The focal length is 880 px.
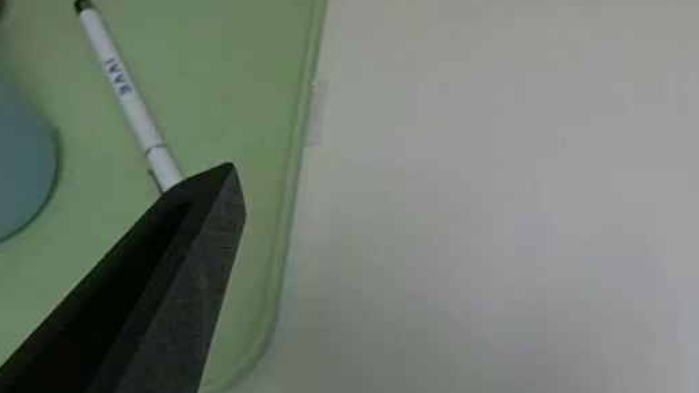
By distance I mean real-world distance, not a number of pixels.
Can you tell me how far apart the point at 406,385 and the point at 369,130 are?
10.6 cm

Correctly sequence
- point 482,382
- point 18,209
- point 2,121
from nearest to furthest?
point 482,382 → point 2,121 → point 18,209

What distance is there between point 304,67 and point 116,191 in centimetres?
9.0

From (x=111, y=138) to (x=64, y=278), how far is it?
6.1 centimetres

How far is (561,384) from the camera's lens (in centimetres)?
29.6

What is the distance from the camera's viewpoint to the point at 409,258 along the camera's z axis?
0.331 meters

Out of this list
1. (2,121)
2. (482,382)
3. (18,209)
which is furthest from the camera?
(18,209)

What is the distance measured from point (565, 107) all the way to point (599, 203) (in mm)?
44

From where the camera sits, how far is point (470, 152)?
0.344 meters

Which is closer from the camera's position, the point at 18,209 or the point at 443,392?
the point at 443,392

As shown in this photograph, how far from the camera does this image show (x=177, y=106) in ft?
1.254

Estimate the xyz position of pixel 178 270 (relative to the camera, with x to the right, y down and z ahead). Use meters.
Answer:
(-0.018, 0.008, 0.102)

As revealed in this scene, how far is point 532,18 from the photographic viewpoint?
1.198 ft

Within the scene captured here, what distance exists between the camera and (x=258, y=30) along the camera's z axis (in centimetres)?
39.0

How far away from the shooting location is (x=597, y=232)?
31.7 centimetres

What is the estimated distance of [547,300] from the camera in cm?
31.1

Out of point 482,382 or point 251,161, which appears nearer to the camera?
point 482,382

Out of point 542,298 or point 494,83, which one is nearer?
point 542,298

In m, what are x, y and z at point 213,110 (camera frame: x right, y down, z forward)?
(-0.053, -0.035, 0.377)

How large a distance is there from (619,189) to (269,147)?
140mm

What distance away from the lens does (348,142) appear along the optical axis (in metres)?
0.359

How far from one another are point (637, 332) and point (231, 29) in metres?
0.214

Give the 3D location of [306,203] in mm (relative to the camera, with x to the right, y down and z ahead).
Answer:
(-15, 3, 351)
